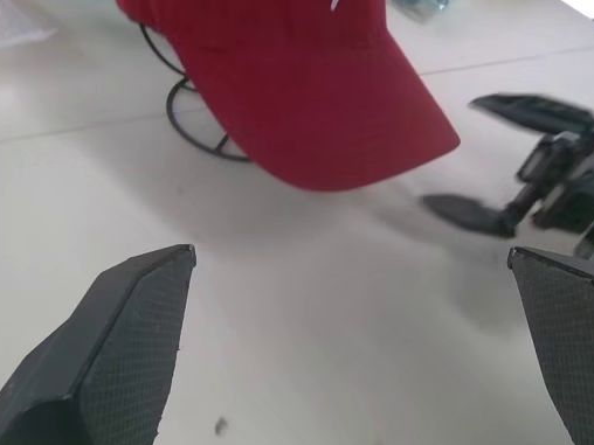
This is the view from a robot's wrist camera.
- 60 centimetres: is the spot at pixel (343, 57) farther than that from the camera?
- No.
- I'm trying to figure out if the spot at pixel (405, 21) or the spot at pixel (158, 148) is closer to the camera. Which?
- The spot at pixel (158, 148).
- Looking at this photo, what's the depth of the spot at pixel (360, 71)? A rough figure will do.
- 28 centimetres.
